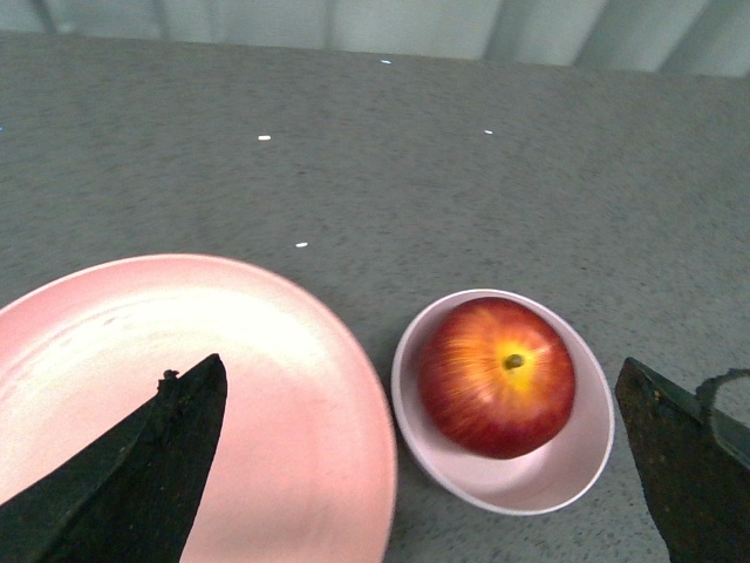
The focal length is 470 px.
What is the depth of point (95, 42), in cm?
39.5
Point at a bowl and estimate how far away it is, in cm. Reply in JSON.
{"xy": [540, 481], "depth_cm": 24.2}
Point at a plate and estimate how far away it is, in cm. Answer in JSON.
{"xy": [300, 487], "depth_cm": 23.6}
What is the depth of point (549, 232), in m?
0.375
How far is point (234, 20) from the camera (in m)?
0.408
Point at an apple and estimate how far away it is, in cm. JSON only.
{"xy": [496, 386], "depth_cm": 21.3}
